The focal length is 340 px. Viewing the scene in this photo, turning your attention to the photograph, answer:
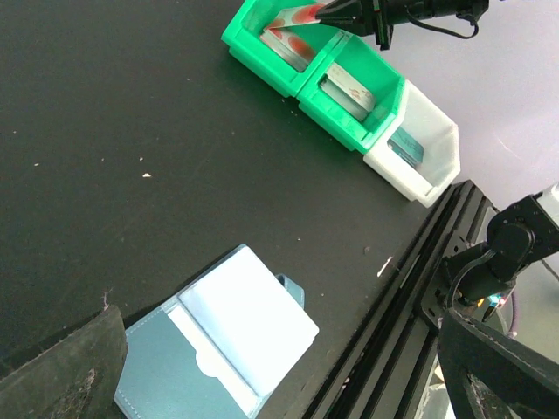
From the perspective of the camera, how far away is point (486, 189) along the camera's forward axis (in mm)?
675

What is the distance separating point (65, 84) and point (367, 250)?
34.9cm

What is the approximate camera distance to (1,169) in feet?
0.788

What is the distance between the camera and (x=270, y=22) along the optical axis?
518 millimetres

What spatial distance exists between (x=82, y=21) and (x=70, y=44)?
0.143ft

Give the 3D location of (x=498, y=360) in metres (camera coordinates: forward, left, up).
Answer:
(0.069, -0.045, -0.030)

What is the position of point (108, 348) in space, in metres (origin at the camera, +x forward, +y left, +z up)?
(0.087, 0.044, -0.035)

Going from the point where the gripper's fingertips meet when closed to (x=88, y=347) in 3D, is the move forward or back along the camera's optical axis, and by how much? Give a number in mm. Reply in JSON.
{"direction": "back", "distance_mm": 18}

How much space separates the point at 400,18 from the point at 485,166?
36.6 centimetres

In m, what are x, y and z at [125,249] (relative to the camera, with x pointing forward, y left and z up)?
(0.257, 0.117, -0.028)

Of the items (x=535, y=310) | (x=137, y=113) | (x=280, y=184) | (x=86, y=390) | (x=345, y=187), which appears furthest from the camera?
(x=535, y=310)

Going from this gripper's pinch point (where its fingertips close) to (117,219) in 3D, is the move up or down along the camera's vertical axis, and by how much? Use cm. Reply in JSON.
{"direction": "up", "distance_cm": 2.7}

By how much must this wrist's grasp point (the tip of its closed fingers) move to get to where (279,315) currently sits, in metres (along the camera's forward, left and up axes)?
(0.178, 0.001, -0.050)

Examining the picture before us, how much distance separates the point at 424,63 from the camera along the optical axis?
632 mm

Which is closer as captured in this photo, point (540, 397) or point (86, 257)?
point (540, 397)

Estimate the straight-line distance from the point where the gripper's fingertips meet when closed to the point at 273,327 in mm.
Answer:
180

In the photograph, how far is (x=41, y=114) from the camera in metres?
0.277

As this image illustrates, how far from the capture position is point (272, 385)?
0.246 metres

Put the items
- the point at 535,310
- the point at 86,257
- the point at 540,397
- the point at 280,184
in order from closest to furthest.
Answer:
the point at 540,397 < the point at 86,257 < the point at 280,184 < the point at 535,310

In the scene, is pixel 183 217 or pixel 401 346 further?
pixel 401 346

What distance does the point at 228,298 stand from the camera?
0.263m

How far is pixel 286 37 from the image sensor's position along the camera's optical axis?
0.533 metres

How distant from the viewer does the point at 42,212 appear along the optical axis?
240mm

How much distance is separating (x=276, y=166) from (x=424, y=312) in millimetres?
235

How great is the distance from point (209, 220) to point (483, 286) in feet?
1.070

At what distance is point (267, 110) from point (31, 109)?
0.836 ft

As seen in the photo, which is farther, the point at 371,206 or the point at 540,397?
the point at 371,206
